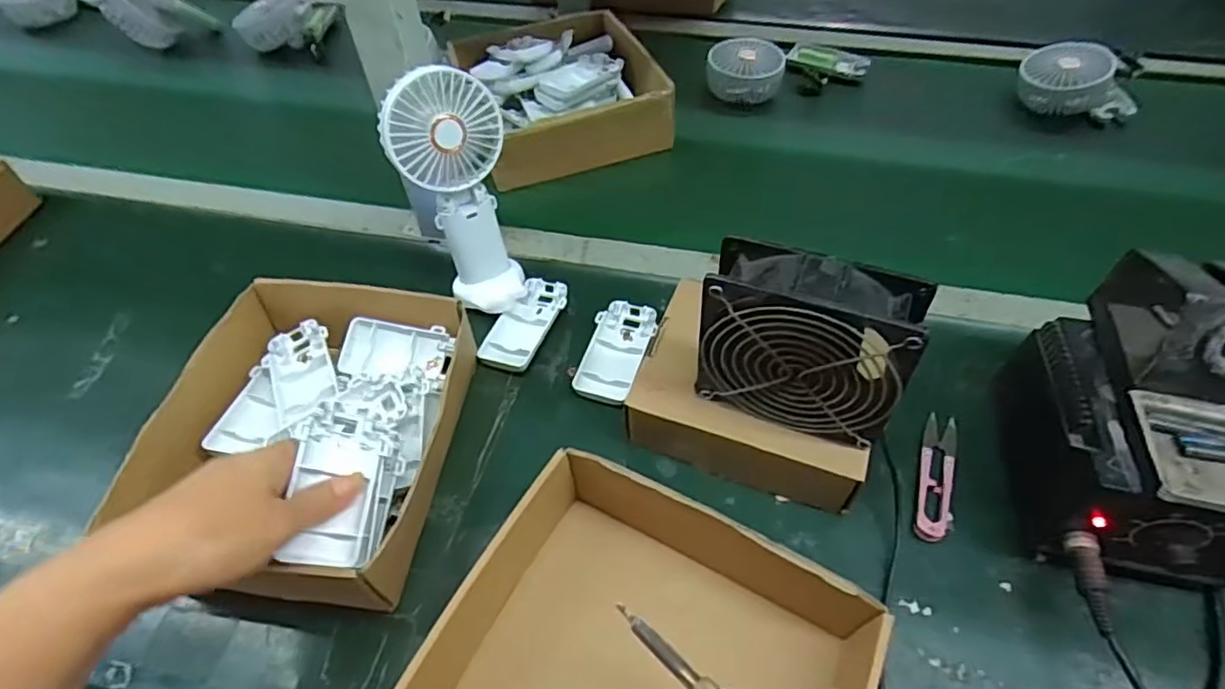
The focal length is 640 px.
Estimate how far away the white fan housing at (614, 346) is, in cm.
52.8
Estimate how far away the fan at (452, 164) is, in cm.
51.0
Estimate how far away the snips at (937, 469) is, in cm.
45.4
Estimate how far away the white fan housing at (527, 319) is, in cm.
54.4
